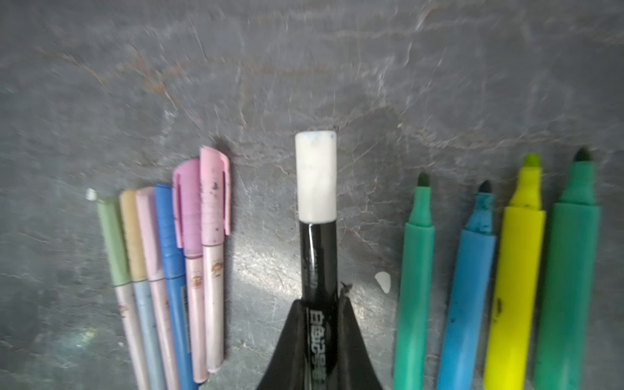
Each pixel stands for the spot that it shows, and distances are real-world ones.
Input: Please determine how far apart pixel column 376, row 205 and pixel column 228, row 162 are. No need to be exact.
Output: Around 10 centimetres.
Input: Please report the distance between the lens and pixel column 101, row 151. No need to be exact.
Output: Around 16 centimetres.
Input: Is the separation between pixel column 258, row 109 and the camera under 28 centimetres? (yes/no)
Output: Yes.
